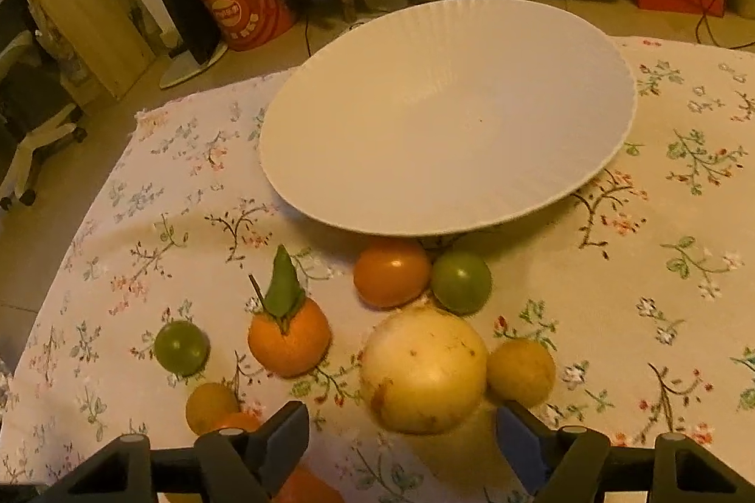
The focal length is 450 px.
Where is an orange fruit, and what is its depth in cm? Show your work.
Position in the image: (290, 354)
Endpoints: (252, 353), (330, 328)
Apparent size = sqrt((330 - 252)**2 + (353 - 328)**2) = 82 px
True size ~ 3.8 cm
Depth = focal length * true size / apparent size = 450 * 3.8 / 82 = 20.9 cm
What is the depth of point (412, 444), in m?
0.182
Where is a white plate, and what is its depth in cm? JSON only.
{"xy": [450, 115], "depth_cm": 26.0}
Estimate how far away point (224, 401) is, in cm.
19.8
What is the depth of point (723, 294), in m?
0.164
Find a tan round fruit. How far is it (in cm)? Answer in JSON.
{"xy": [520, 370], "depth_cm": 15.8}
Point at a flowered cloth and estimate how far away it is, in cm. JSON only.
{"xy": [706, 291], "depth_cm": 16.7}
